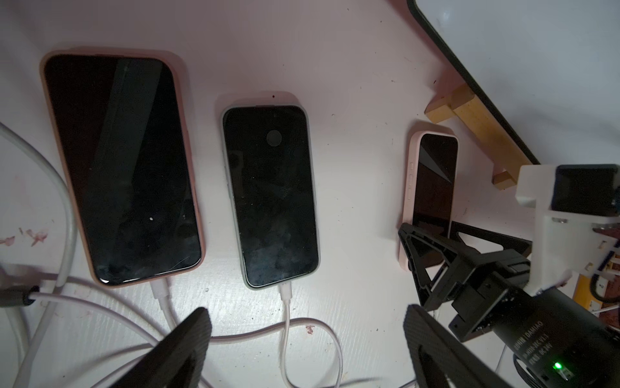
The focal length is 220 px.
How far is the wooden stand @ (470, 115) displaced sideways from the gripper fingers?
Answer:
15.5 cm right
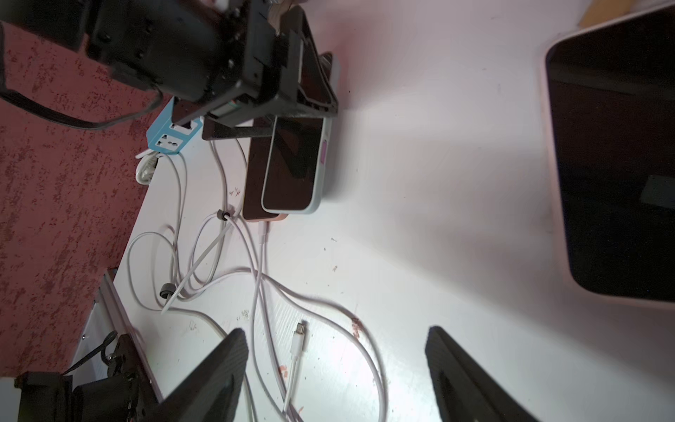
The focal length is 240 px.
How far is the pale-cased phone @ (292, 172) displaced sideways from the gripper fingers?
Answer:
4.1 cm left
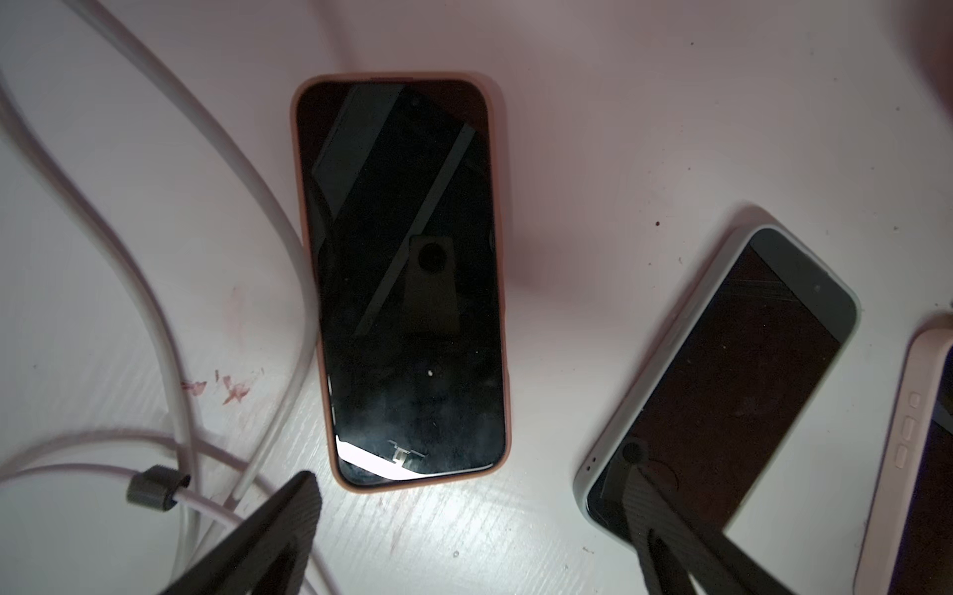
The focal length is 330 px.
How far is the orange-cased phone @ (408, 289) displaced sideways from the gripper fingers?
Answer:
2.5 cm left
